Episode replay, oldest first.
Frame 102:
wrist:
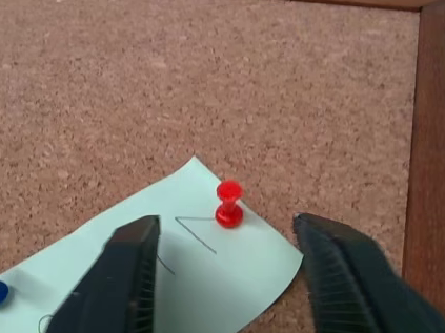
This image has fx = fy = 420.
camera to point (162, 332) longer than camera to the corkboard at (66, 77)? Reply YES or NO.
NO
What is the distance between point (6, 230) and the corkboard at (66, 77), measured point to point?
about 7.4 cm
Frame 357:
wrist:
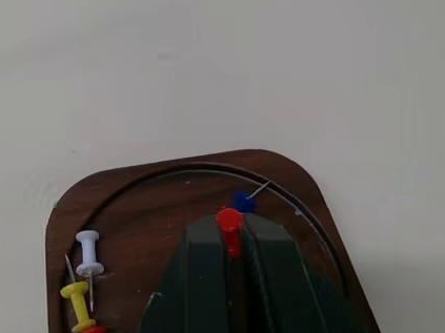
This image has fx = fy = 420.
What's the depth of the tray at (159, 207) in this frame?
about 13.1 cm
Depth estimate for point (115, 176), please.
about 13.5 cm
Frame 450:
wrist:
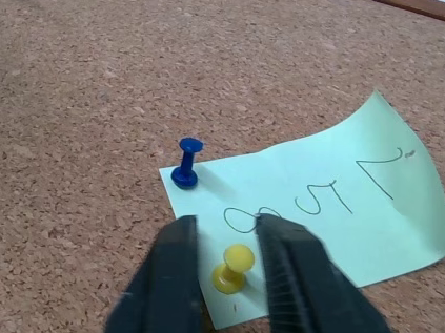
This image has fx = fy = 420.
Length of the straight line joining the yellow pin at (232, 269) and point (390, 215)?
about 5.4 cm
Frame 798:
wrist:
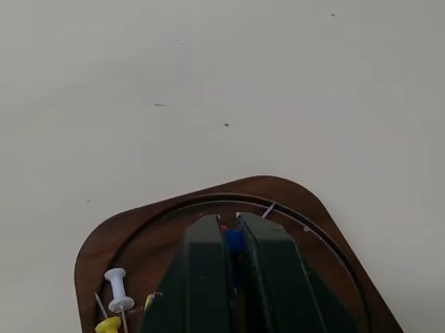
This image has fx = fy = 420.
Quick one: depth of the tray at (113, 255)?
about 13.9 cm
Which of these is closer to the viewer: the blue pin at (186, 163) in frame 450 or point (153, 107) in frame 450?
the blue pin at (186, 163) in frame 450
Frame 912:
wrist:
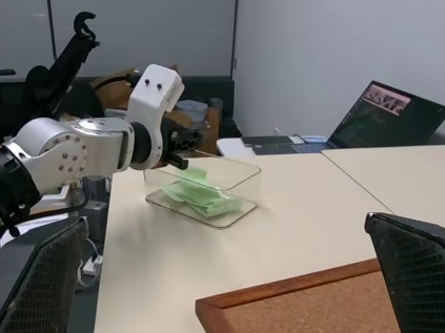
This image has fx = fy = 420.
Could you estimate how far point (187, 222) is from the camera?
about 52.8 cm
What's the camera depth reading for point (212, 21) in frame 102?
about 18.8 cm
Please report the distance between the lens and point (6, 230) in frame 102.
about 11.3 cm
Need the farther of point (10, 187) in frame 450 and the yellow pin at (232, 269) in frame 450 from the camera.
point (10, 187) in frame 450
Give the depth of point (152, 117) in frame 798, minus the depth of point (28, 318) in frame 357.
6.6 cm
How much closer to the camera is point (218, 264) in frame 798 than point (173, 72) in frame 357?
10.8 cm
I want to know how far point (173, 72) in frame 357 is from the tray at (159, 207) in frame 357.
about 7.2 cm
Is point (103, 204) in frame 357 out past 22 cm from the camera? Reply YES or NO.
NO
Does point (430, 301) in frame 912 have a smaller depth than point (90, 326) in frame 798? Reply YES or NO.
YES
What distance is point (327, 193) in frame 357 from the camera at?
about 15.9 cm
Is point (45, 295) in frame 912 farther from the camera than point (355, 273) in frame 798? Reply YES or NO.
NO
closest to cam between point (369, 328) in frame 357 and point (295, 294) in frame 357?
point (295, 294) in frame 357
